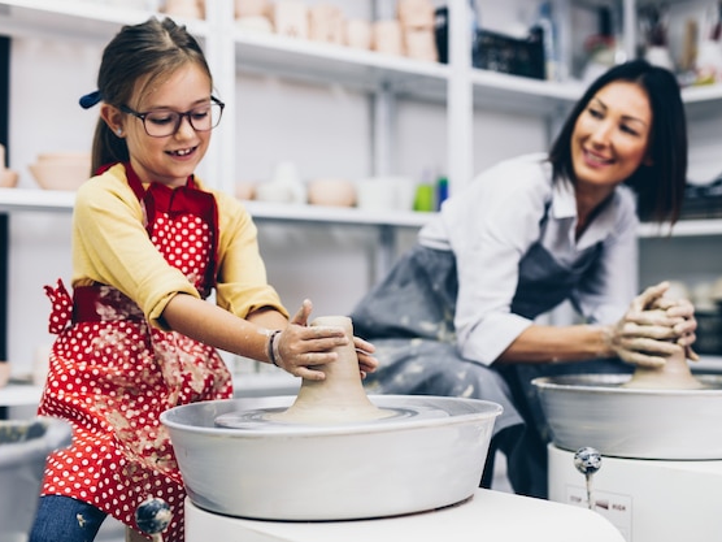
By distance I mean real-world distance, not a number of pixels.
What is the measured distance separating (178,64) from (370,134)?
5.44 ft

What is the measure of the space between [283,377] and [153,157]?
1096 mm

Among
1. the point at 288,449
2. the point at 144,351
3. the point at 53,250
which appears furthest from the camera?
the point at 53,250

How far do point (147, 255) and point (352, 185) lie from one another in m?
1.36

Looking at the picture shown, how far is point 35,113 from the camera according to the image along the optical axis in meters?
2.35

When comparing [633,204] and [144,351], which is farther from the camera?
[633,204]

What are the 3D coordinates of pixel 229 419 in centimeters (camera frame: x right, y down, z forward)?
(-16, 18, 112)

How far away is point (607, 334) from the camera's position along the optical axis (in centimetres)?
168

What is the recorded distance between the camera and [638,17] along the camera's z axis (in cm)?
342

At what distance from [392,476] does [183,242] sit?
0.67 m

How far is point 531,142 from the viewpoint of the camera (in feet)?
11.3

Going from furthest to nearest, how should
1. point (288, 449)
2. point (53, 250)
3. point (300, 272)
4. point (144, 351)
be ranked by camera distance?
point (300, 272), point (53, 250), point (144, 351), point (288, 449)

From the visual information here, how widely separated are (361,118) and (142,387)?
1.77 meters

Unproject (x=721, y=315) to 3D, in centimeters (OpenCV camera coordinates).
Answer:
(113, 14, 283)

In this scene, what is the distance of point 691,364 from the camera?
2.88m

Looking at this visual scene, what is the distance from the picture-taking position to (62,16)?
7.06 ft

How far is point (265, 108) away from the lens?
9.02 feet

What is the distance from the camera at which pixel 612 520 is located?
132 cm

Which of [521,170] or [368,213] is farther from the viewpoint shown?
[368,213]

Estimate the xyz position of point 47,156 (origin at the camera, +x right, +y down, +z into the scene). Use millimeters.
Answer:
(-725, -264, 2092)

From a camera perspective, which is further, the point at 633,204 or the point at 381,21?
the point at 381,21

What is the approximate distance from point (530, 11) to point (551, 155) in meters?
1.60

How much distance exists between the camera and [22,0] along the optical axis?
204 cm
